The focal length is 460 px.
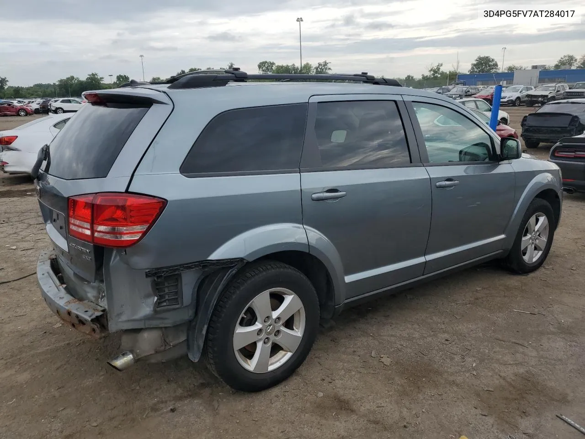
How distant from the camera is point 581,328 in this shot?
3621mm

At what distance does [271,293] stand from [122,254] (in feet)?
2.95

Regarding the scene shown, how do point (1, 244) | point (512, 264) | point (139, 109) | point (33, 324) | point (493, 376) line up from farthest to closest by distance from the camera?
point (1, 244) > point (512, 264) > point (33, 324) > point (493, 376) > point (139, 109)

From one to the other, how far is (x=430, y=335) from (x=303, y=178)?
165cm

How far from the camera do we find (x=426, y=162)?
11.6 feet

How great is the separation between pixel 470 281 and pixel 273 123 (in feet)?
9.31

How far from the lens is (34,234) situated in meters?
6.11

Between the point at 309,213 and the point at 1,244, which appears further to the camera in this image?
the point at 1,244

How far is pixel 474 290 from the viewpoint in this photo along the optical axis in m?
4.37

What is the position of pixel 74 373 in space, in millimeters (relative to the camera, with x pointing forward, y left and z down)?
(3064, 1440, 1015)

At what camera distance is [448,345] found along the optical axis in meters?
3.38

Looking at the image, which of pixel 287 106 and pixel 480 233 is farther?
pixel 480 233

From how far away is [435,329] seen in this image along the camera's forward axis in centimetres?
362

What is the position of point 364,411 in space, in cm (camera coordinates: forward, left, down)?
(268, -42, 111)

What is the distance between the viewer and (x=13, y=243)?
5777 millimetres

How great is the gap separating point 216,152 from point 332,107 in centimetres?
96

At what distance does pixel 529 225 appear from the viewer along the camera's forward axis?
459 cm

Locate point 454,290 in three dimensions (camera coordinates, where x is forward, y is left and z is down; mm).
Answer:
(4363, -1522, 668)

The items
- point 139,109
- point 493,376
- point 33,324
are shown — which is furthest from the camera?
point 33,324

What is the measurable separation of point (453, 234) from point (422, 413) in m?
1.58

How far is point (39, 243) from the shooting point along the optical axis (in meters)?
5.75

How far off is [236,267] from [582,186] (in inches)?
282
